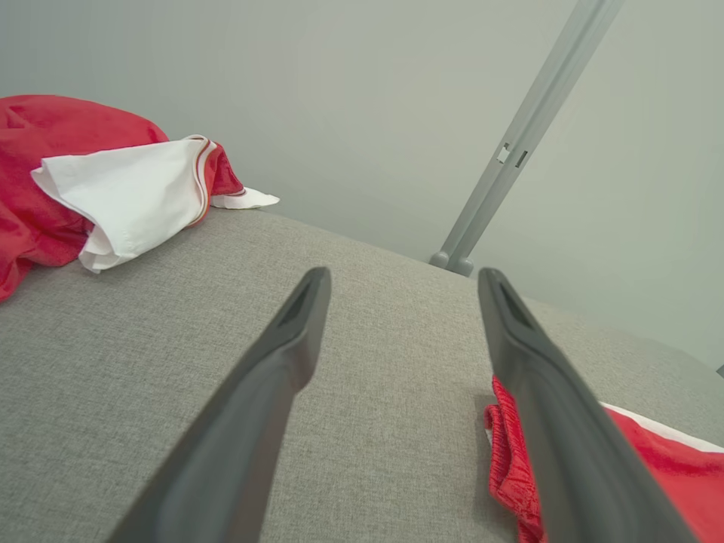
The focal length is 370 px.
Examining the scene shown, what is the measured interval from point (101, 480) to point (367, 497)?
13.1cm

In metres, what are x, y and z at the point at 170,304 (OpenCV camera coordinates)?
(-0.133, 0.023, 0.269)

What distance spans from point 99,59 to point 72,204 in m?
0.525

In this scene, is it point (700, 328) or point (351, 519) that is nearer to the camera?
point (351, 519)

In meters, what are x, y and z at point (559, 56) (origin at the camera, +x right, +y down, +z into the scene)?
(0.336, -0.365, 0.582)

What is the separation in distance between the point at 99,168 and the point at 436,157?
550mm

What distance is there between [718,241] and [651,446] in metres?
0.803

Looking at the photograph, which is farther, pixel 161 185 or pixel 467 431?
pixel 161 185

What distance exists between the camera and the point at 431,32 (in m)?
0.568

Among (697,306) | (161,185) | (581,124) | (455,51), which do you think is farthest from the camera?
(697,306)

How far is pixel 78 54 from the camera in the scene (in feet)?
1.979

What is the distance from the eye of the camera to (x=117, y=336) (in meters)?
0.236

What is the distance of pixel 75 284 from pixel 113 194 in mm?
65

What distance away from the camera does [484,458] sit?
0.823ft

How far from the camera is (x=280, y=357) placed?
0.252 ft

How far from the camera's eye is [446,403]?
277mm

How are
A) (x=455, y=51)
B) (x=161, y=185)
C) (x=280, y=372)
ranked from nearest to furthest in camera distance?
(x=280, y=372) < (x=161, y=185) < (x=455, y=51)

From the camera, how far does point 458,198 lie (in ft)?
2.400

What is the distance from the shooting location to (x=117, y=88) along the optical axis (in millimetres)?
632

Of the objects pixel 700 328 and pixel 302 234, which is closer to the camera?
pixel 302 234

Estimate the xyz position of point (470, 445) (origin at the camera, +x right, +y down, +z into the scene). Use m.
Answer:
(0.077, 0.122, 0.256)

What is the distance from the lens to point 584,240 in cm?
78.7
